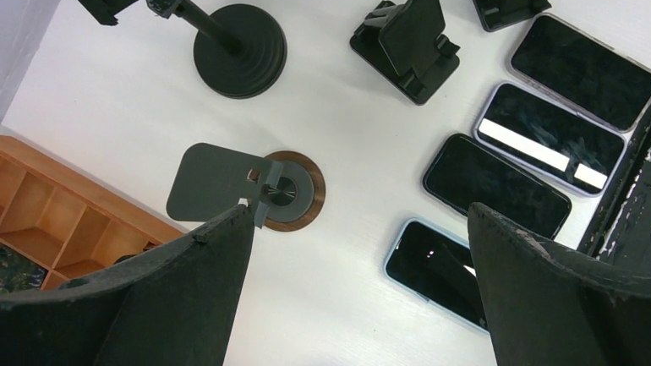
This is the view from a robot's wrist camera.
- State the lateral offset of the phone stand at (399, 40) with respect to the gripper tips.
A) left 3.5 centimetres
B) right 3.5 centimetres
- B) right 3.5 centimetres
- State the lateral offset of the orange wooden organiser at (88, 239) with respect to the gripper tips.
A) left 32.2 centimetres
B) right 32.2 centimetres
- A) left 32.2 centimetres
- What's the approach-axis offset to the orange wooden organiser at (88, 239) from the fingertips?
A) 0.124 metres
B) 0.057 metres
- A) 0.124 metres
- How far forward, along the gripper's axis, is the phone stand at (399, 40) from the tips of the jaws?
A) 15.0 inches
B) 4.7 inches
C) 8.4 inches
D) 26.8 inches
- C) 8.4 inches
